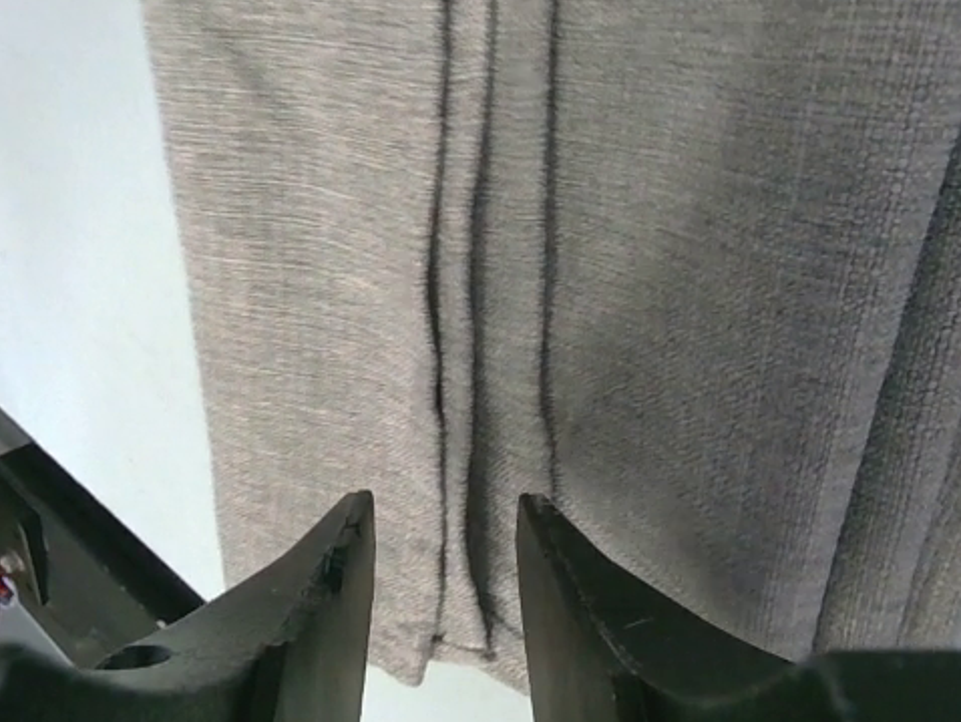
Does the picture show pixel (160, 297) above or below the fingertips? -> above
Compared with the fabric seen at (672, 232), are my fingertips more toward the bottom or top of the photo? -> bottom
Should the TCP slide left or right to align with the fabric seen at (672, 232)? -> right
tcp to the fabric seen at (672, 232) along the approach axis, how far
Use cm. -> 1.0
